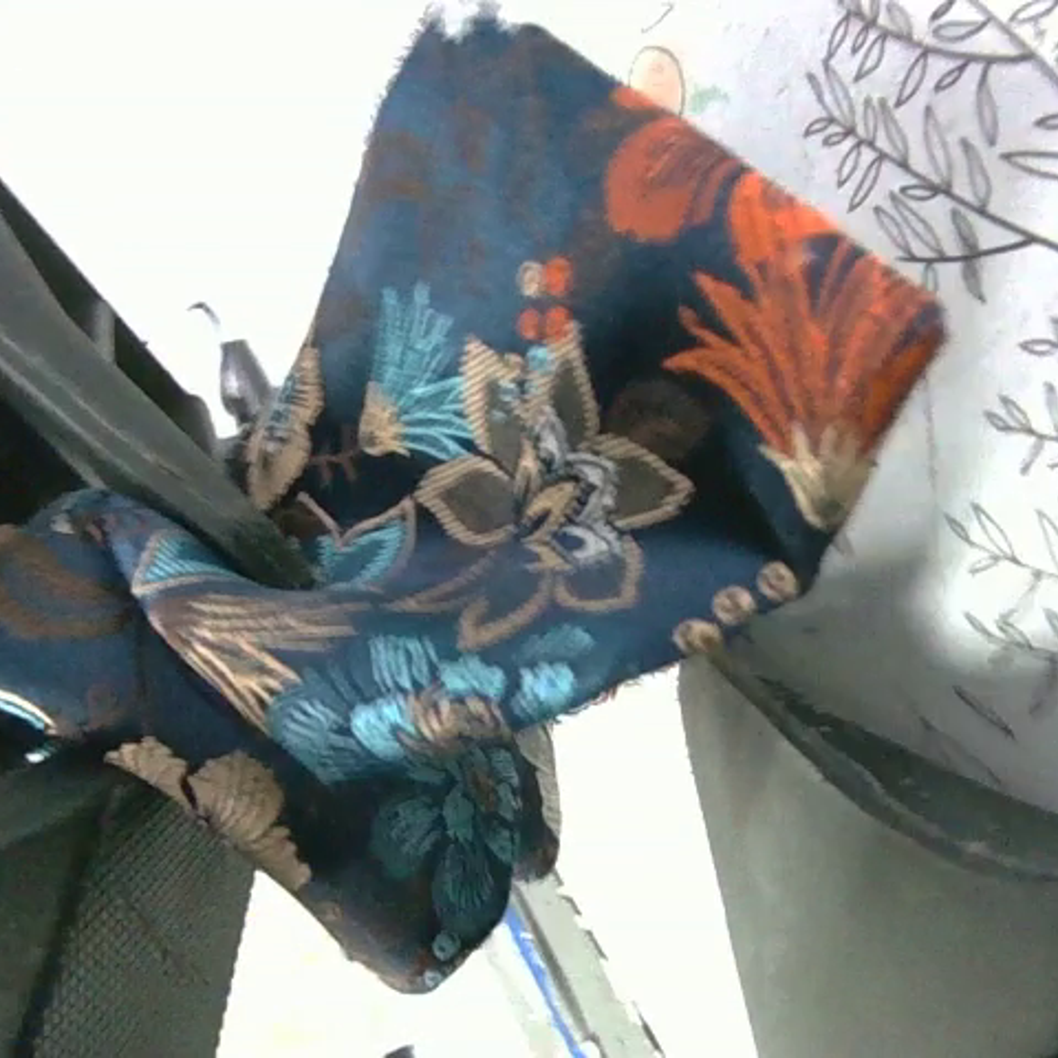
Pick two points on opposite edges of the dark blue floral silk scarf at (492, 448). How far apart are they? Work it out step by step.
Real size ~ 7.8 cm
Endpoints: (185, 806), (739, 163)
Apparent size = sqrt((739 - 185)**2 + (806 - 163)**2) = 849 px
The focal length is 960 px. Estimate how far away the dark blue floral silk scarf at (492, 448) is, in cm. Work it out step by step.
Depth = focal length * real size / apparent size = 960 * 7.8 / 849 = 8.8 cm
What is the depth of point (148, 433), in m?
0.105
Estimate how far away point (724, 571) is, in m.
0.082
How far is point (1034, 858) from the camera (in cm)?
6.4
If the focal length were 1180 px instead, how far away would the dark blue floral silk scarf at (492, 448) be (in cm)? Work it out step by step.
Depth = focal length * real size / apparent size = 1180 * 7.8 / 849 = 10.8 cm
